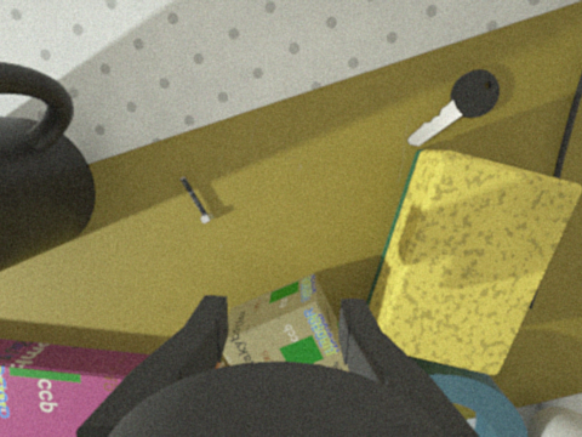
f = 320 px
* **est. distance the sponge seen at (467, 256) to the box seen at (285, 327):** 9.0 centimetres.
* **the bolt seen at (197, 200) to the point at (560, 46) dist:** 19.6 centimetres.
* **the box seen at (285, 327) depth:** 15.5 centimetres.
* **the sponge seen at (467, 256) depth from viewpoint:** 14.6 centimetres.
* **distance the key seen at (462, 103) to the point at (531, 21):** 4.8 centimetres.
